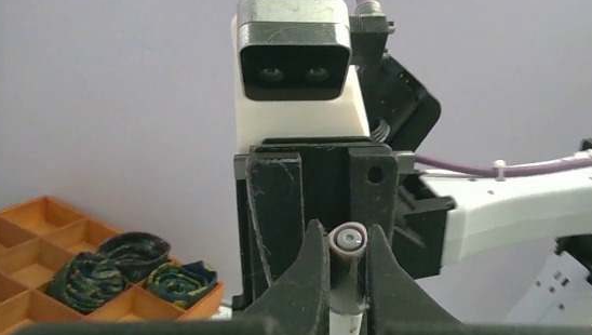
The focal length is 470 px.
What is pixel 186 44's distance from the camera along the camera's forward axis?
0.712m

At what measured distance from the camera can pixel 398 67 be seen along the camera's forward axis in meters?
0.263

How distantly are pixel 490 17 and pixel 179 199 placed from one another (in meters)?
0.557

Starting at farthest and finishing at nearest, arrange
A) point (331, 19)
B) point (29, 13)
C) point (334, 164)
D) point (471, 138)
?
point (29, 13), point (471, 138), point (334, 164), point (331, 19)

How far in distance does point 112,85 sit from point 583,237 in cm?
67.2

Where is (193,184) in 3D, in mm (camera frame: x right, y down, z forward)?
(-161, 27, 779)

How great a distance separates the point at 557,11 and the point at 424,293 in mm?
672

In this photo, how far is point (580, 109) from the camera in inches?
25.47

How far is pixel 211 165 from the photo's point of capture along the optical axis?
0.765 meters

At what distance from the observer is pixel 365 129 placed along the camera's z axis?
215 millimetres

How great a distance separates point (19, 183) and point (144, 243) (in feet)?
0.846

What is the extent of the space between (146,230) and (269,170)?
0.685 metres

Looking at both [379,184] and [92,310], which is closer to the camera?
[379,184]

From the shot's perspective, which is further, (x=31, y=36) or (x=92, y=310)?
(x=31, y=36)

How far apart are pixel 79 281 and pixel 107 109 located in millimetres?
270

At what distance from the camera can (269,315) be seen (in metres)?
0.080

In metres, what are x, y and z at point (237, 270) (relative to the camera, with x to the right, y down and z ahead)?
(-0.098, 0.177, 0.814)

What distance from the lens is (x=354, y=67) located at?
0.209 m

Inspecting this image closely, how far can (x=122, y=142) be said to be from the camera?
2.543 feet

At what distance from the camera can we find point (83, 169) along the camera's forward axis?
2.628ft

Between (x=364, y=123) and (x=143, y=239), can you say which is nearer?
(x=364, y=123)

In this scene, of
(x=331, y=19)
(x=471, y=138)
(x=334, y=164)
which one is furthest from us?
(x=471, y=138)

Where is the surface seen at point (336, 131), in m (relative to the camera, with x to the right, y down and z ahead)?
(0.019, -0.016, 0.210)
